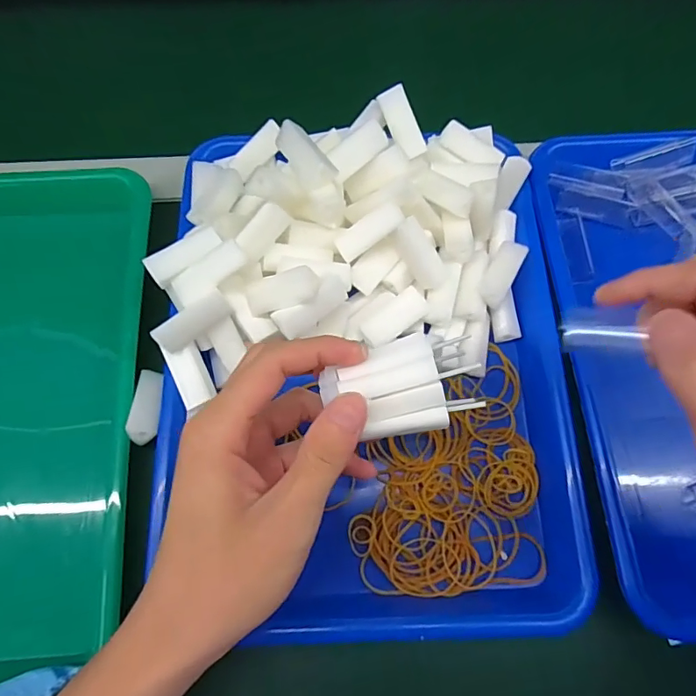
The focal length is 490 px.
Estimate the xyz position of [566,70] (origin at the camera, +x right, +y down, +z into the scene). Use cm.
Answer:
(65.9, -83.6, 148.5)

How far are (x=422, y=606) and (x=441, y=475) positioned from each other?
0.07 meters

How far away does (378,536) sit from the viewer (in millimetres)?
292

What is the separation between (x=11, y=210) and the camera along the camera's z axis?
1.478 feet

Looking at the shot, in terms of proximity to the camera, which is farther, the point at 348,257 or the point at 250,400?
the point at 348,257

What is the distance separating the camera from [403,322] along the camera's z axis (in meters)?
0.32

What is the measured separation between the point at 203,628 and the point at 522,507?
0.20m

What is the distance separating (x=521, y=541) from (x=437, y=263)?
179 mm

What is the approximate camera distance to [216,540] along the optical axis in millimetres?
195

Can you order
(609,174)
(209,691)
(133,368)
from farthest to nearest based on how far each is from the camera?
(609,174) > (133,368) > (209,691)

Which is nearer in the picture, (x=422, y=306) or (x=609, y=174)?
(x=422, y=306)

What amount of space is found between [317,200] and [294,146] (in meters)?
0.04

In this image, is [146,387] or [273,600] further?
[146,387]

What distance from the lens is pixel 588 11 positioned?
137.9 centimetres

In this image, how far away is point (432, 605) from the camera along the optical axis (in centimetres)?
27.8

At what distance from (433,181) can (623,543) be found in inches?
9.56

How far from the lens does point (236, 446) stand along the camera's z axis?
0.678 feet

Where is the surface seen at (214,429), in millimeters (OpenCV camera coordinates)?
(-55, 34, 203)

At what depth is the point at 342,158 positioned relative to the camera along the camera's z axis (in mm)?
320

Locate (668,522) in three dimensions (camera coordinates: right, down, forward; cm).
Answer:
(20.0, 10.9, 30.7)

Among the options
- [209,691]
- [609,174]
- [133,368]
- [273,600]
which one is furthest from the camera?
[609,174]

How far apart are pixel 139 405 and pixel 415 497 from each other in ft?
0.58

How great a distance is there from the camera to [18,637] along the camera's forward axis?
523 mm
